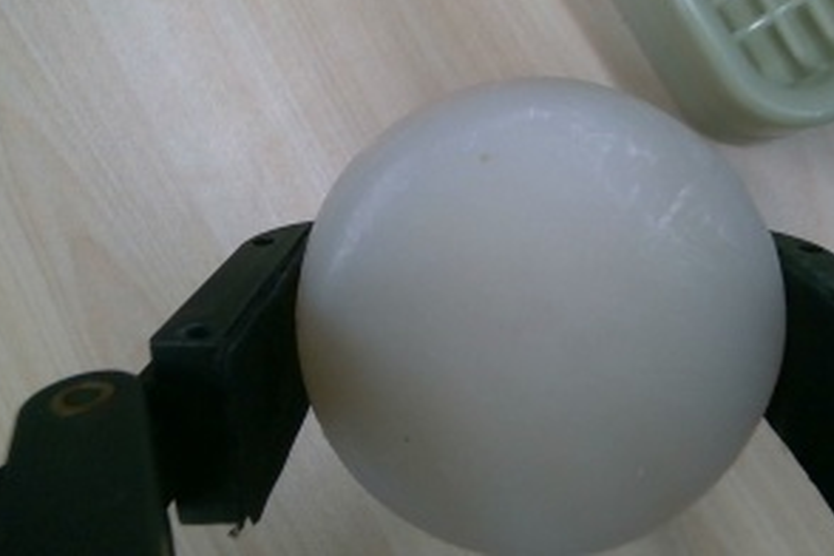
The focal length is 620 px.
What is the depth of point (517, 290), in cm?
7.2
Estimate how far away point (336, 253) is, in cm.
7.6
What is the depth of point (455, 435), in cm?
7.6
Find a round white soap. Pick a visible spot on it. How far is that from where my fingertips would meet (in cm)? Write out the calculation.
Where the fingertips would meet: at (512, 262), depth ≈ 11.2 cm
Round white soap: at (543, 287), depth ≈ 7.2 cm
Forward = object depth - fingertip depth = 7.2 - 11.2 = -4.0 cm
Right of the fingertips ≈ 0.0 cm
Down from the fingertips ≈ 0.0 cm
Straight-line distance = √(forward² + right² + down²) = √((-4.0)² + 0.0² + 0.0²) = 4.0 cm
